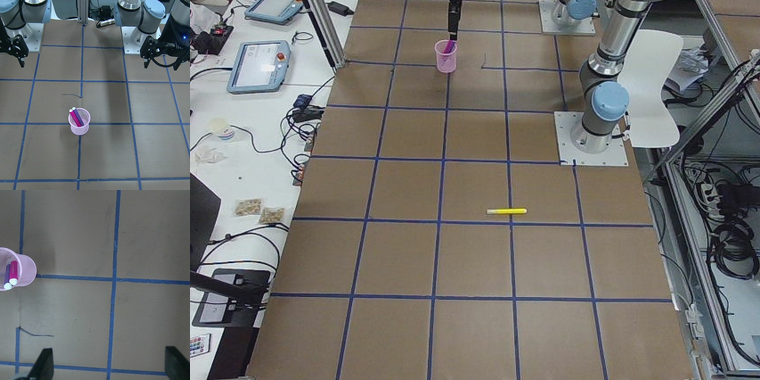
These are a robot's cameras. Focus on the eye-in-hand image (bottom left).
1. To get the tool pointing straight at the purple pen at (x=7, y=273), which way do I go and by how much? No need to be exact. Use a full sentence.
To line the gripper up with the purple pen at (x=7, y=273), it should move 20cm to the left and 6cm up.
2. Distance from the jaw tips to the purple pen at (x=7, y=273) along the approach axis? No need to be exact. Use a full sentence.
Along the tool axis, the purple pen at (x=7, y=273) sits beyond the tool tip by 24cm.
